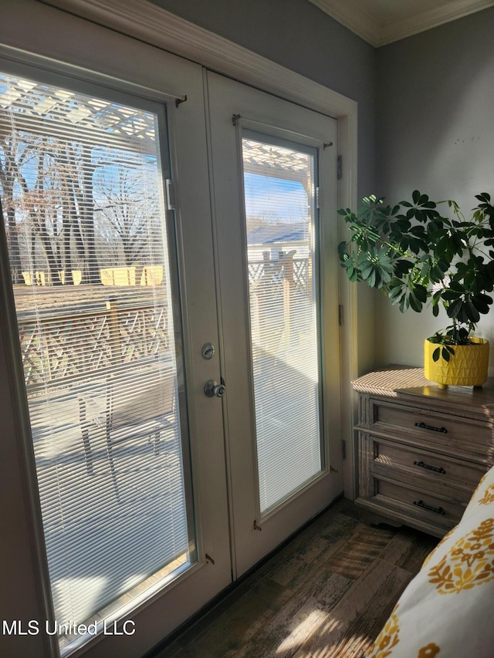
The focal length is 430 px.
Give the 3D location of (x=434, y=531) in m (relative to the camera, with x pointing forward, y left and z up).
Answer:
(1.96, -0.86, -0.93)

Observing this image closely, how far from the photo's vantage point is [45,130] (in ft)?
3.67

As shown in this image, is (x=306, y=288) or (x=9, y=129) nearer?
(x=9, y=129)

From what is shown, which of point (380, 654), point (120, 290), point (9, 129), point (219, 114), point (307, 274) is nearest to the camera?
point (380, 654)

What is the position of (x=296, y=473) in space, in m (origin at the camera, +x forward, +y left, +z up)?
(2.08, -0.24, -0.70)

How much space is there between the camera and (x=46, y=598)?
1.17 metres

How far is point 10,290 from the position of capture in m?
1.07

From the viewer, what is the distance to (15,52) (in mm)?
1049

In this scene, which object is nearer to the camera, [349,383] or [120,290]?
[120,290]

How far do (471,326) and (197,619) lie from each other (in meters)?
1.63

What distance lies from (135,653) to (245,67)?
207 cm

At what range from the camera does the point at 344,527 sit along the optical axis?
2170 mm

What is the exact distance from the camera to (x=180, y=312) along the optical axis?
1487mm

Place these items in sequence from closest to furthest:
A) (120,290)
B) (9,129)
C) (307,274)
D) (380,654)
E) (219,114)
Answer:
(380,654)
(9,129)
(120,290)
(219,114)
(307,274)

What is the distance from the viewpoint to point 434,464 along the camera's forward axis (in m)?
1.95

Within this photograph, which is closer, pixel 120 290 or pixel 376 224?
pixel 120 290

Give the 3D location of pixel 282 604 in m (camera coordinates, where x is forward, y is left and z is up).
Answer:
(1.70, -0.14, -1.09)

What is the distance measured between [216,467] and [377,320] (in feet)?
4.25

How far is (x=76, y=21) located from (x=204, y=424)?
4.28ft

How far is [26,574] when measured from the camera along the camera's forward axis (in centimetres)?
113

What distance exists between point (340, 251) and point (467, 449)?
1.06 meters

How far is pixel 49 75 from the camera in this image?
1112mm

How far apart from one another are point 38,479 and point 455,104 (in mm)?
2325
